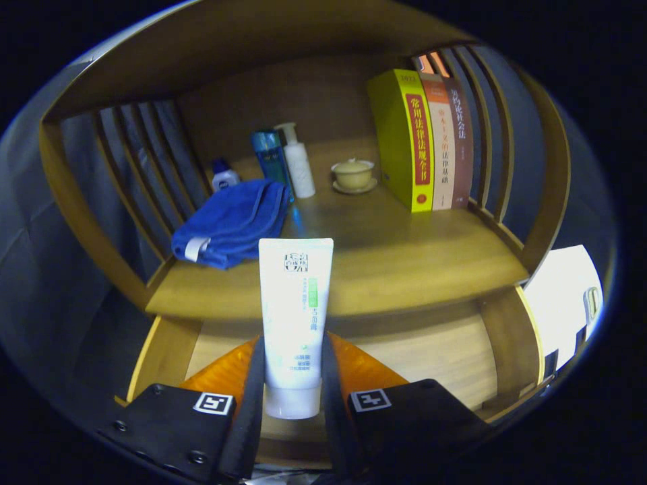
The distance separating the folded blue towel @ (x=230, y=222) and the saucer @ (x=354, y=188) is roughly 23.9 cm.
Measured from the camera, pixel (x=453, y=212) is 32.5 cm away.
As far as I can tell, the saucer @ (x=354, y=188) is 41.0 cm from the camera.
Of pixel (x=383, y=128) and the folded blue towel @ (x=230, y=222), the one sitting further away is pixel (x=383, y=128).
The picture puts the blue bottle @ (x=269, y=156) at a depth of 37.4 cm.
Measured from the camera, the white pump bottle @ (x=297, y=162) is 40.4 cm away.
